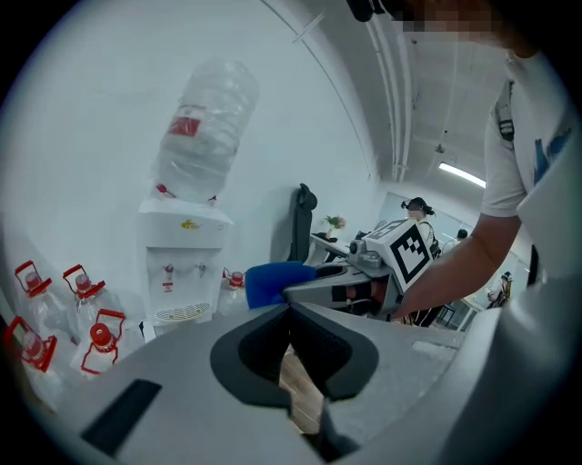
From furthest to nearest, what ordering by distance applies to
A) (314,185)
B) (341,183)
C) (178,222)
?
(341,183)
(314,185)
(178,222)

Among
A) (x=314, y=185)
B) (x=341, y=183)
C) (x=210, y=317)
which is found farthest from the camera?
(x=341, y=183)

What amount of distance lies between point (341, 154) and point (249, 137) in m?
1.144

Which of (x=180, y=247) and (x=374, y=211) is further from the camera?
(x=374, y=211)

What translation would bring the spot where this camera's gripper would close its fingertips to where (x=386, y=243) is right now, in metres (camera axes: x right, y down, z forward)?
(0.102, -0.041, 0.031)

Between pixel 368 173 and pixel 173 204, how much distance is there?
289.9 cm

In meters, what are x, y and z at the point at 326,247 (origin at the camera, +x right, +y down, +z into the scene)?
(0.359, 0.143, 1.366)

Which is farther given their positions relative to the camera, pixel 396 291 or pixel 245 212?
pixel 245 212

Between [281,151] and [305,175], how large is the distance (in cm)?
32.1

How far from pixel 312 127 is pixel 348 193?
1.210 metres

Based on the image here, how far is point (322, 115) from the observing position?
3.120ft

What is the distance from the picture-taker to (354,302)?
5.58 inches

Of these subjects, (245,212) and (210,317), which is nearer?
(210,317)

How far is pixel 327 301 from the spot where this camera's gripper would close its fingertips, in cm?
5.1

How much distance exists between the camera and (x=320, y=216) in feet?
4.994

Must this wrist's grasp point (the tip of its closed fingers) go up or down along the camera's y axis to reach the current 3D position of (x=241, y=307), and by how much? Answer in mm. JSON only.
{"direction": "down", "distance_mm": 361}

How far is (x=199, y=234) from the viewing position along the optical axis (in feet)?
1.278

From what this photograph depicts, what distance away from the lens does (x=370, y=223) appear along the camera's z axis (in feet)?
10.910

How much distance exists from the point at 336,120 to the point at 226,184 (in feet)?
4.054

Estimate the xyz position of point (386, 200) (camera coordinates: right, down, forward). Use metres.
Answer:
(2.624, -0.919, 3.292)

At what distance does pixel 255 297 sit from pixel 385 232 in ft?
0.619

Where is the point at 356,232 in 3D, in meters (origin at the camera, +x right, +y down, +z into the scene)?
(1.506, -0.033, 2.948)

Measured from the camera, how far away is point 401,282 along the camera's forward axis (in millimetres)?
133

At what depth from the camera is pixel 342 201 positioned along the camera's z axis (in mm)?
1799

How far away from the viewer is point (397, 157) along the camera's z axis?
2134 millimetres

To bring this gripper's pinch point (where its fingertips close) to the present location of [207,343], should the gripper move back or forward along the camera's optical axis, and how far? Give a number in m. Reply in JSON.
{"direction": "back", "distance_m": 0.061}

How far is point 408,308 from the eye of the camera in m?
0.147
